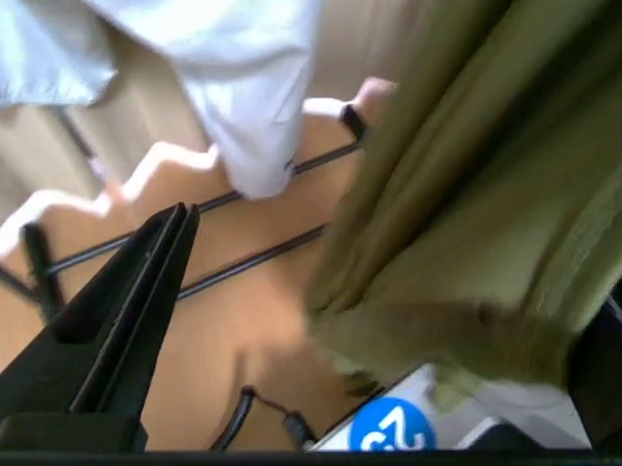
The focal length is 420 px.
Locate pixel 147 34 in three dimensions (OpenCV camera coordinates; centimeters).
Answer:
(-14.0, -17.1, 36.5)

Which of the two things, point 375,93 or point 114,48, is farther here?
point 375,93

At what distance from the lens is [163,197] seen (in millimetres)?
955

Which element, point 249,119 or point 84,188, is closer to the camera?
point 249,119

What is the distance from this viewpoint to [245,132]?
0.510 m

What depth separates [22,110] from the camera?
2.241 ft

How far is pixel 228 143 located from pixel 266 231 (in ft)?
1.203

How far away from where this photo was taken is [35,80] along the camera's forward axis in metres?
0.632

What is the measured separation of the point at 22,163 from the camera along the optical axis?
81.1cm

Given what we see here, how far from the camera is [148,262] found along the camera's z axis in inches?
4.85

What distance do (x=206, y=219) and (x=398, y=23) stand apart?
1.973ft

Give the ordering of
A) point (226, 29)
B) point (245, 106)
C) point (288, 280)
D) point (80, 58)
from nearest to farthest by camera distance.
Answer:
1. point (226, 29)
2. point (245, 106)
3. point (80, 58)
4. point (288, 280)

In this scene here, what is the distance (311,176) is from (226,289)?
0.327 m

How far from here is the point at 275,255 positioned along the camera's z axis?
2.904 ft

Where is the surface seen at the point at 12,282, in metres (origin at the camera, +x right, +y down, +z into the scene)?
(-0.466, 0.078, 0.667)

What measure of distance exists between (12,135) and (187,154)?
0.341m

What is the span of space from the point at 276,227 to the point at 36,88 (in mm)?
483

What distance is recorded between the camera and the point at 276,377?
2.559 feet

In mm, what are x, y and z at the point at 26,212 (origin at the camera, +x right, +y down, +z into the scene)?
(-591, -42, 888)

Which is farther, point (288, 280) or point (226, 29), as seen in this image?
point (288, 280)

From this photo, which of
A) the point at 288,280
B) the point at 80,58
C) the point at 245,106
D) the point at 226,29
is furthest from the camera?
the point at 288,280

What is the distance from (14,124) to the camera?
2.339 feet

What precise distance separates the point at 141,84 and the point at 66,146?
177 millimetres
